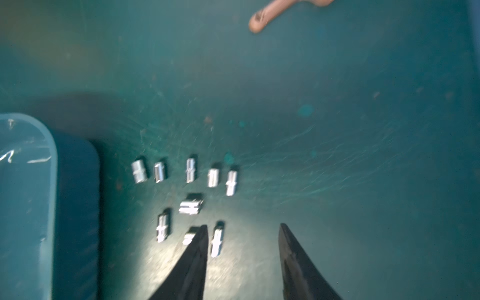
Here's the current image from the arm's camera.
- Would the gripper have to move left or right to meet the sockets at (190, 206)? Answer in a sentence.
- From the hand's current position, the sockets at (190, 206) are to the left.
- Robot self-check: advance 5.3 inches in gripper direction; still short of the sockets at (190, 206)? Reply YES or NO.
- NO.
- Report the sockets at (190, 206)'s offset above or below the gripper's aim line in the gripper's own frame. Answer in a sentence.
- The TCP, moving up or down in the gripper's frame to center on the sockets at (190, 206), needs to go 2.6 inches down.
